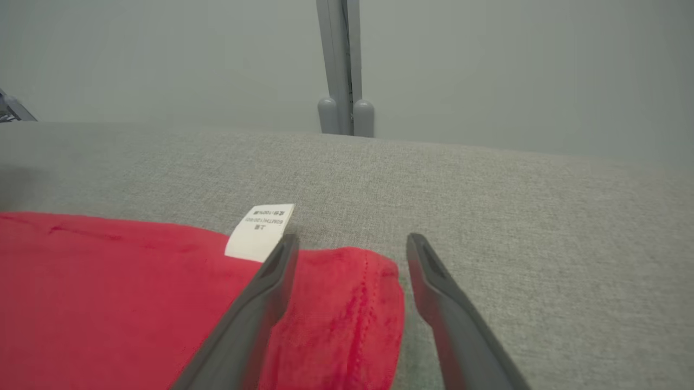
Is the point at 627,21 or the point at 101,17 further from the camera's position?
the point at 101,17

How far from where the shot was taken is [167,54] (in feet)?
1.695

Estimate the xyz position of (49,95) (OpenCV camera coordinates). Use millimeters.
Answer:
(-800, -325, 681)

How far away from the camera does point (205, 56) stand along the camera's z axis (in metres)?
0.501

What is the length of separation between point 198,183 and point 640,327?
0.253 meters

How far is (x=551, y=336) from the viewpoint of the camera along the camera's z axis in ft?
0.355

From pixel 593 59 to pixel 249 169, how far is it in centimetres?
48.4

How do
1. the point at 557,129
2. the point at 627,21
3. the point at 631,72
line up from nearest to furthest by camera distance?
the point at 627,21 → the point at 631,72 → the point at 557,129

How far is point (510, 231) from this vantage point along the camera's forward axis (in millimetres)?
146

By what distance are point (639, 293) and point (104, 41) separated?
33.41 inches

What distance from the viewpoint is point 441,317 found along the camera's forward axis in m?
0.074

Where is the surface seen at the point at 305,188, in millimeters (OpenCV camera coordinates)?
(-27, -18, 177)

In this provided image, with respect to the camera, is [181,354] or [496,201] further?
[496,201]

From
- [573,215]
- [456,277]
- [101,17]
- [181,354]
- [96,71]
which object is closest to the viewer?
[181,354]

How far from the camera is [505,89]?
41.6 cm

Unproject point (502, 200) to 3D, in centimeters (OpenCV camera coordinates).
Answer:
(9.6, -1.0, 16.2)

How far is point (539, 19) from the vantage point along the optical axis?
0.341 meters

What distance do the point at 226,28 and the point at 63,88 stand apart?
0.553 meters

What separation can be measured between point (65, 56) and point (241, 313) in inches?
34.56

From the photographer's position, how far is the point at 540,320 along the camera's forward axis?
11.3 centimetres

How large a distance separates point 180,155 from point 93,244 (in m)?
0.096

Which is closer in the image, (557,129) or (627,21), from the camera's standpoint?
(627,21)

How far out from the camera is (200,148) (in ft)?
0.731
